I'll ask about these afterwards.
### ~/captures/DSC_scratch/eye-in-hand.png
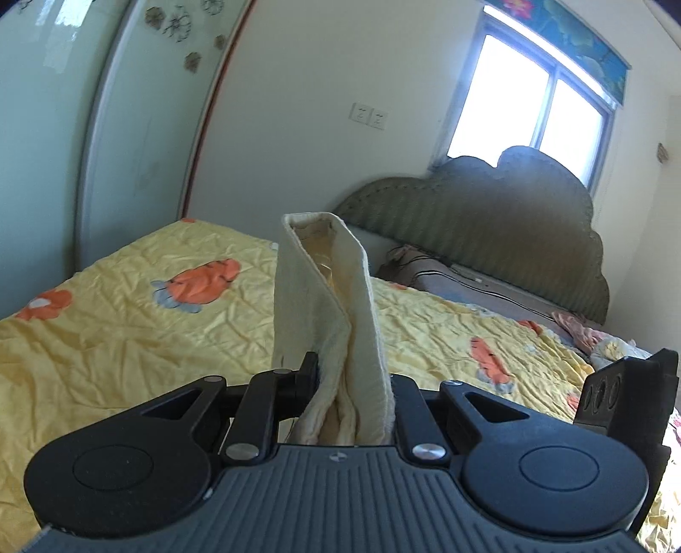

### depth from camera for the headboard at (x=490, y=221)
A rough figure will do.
around 1.5 m

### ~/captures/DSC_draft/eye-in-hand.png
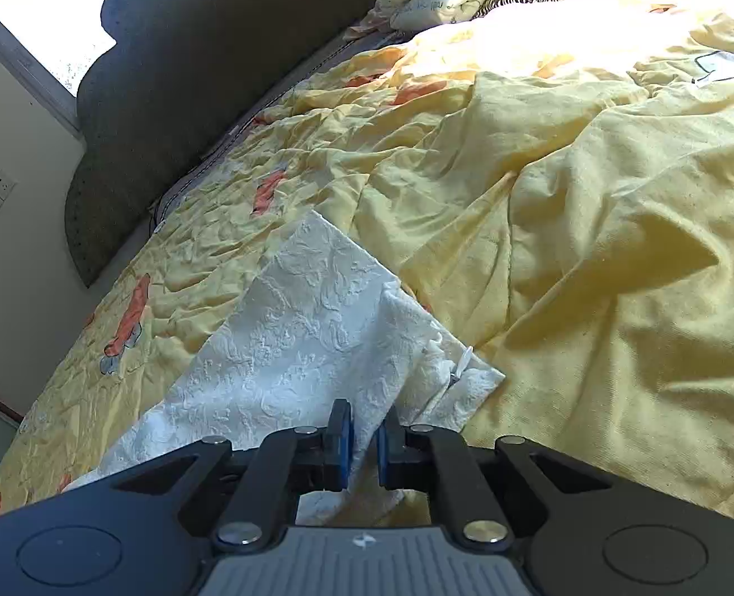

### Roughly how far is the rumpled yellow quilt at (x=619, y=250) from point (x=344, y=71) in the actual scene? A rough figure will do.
around 0.6 m

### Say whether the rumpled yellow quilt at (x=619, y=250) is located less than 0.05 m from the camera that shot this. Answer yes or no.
no

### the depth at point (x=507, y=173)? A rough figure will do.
around 0.2 m

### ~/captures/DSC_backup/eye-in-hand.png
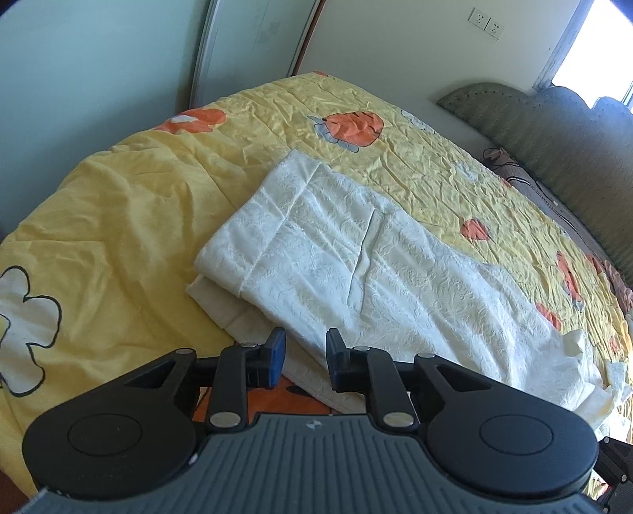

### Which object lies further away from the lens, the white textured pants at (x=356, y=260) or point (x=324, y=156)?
point (x=324, y=156)

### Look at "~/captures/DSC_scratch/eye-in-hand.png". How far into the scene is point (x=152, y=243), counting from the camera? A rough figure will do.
around 0.6 m

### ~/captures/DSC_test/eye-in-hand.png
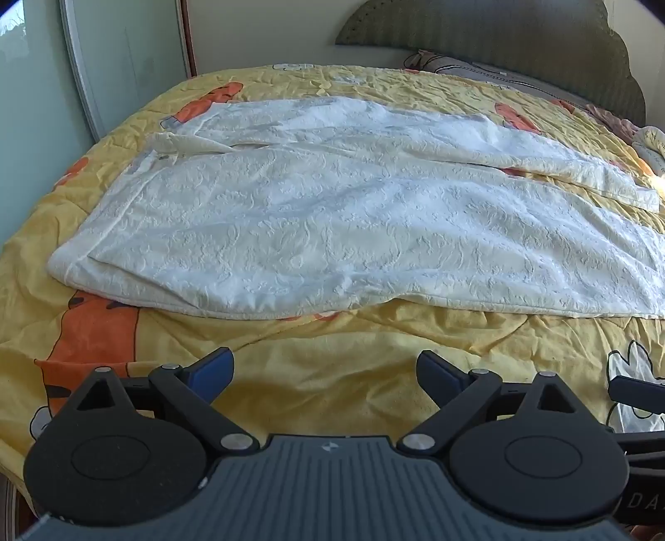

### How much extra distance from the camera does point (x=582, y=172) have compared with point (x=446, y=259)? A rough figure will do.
around 0.1 m

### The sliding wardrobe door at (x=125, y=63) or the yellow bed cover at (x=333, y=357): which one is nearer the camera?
the yellow bed cover

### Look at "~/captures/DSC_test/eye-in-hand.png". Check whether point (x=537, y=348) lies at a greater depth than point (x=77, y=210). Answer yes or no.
no

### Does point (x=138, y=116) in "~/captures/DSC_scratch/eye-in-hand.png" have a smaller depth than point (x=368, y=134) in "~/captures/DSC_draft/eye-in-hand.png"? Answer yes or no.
no

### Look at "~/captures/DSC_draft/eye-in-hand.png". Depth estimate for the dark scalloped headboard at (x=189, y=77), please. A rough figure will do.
around 1.2 m

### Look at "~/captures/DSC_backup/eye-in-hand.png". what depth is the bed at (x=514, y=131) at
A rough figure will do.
around 1.1 m

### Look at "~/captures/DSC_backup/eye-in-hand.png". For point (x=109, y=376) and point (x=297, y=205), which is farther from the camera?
point (x=297, y=205)

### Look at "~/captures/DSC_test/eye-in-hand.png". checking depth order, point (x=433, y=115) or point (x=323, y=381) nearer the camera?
point (x=323, y=381)

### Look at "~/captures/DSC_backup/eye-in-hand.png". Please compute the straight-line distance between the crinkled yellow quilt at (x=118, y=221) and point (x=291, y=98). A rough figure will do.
around 0.4 m

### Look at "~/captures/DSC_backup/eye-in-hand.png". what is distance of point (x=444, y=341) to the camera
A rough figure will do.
around 0.2 m

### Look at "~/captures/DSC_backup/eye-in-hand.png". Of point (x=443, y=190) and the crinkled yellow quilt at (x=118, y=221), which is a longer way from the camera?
point (x=443, y=190)

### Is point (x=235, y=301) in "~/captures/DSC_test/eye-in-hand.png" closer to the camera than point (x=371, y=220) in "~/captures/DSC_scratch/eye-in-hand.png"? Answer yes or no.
yes

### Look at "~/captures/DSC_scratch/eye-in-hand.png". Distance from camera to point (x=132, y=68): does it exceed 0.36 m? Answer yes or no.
yes

